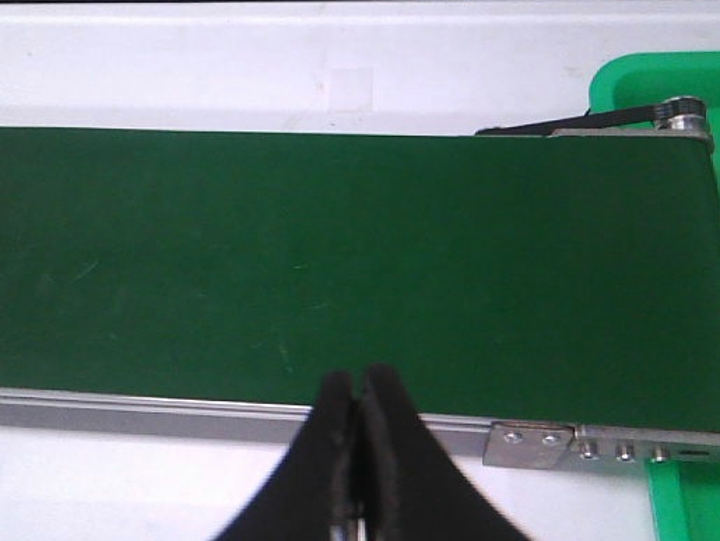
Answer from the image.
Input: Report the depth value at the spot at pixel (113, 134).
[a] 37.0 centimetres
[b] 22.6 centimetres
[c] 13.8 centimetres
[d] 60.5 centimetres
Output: a
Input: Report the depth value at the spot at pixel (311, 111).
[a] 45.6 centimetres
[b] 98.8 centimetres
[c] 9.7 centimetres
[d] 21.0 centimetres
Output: a
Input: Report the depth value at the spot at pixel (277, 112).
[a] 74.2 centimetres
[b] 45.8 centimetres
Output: b
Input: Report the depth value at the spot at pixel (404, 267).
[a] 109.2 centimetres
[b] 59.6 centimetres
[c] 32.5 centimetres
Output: c
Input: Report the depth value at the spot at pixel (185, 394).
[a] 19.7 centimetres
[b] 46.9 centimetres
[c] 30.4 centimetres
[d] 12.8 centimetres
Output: c
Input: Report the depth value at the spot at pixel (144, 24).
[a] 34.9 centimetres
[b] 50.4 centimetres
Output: b
